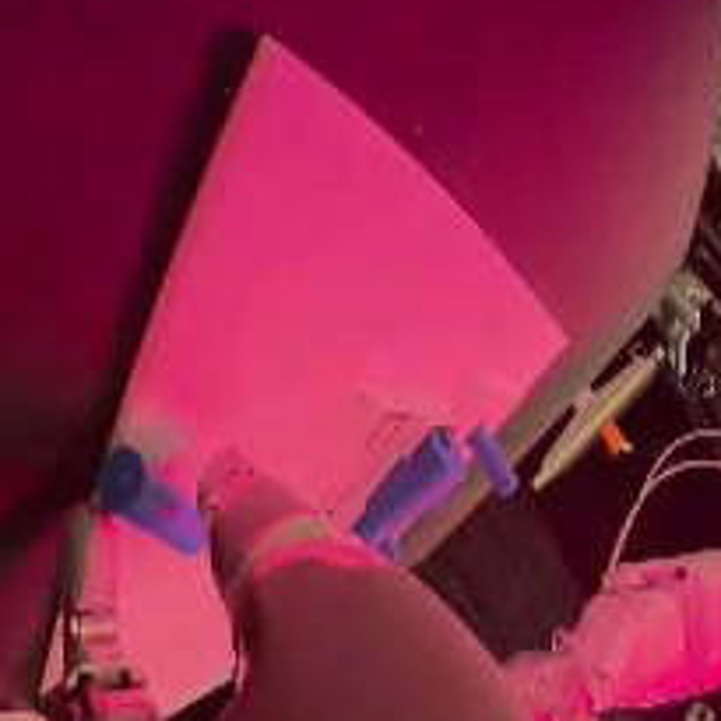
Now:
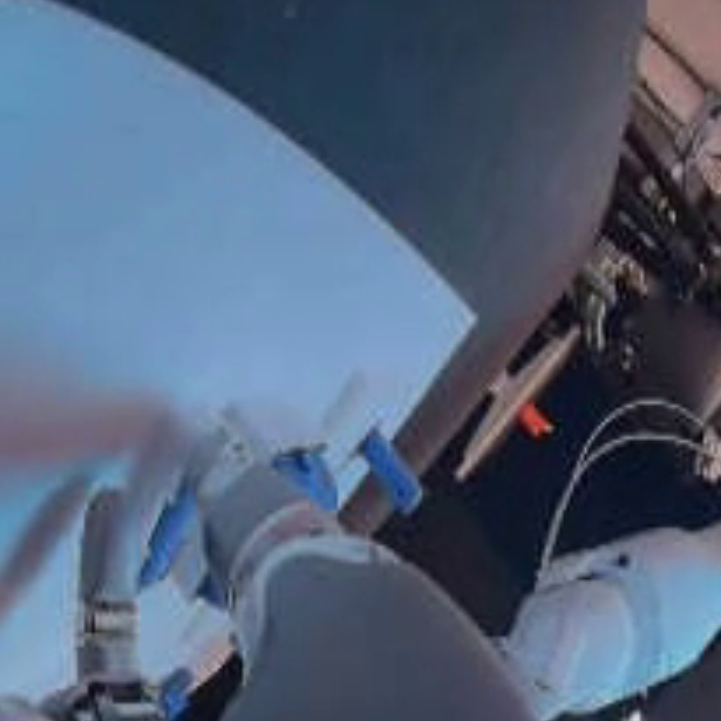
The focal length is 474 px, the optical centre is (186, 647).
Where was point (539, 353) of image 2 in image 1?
[623, 371]
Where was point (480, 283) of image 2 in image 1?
[567, 296]
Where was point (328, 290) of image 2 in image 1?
[471, 308]
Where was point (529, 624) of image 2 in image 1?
[591, 623]
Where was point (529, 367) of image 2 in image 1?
[612, 384]
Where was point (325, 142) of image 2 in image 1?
[488, 216]
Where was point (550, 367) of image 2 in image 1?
[633, 387]
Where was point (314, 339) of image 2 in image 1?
[455, 341]
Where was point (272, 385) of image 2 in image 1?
[424, 371]
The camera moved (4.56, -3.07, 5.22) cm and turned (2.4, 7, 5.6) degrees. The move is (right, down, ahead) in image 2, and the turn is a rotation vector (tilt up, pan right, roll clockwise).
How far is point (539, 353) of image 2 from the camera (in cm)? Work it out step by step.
Same point in image 1: (623, 371)
Lens distortion: too large to triangulate
Depth ≈ 120.1 cm
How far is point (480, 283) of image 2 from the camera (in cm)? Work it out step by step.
Same point in image 1: (567, 296)
Lens distortion: too large to triangulate
Depth ≈ 22.3 cm
